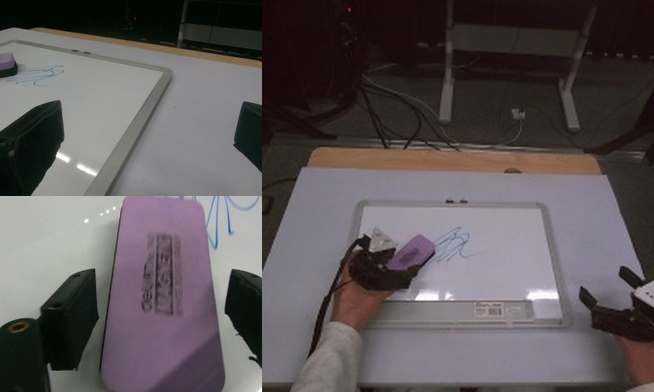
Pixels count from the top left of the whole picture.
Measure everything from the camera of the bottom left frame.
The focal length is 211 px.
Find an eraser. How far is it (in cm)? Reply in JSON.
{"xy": [162, 315], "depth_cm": 8.2}
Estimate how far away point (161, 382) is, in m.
0.072
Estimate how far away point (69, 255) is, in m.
0.141
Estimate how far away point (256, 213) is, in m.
0.175
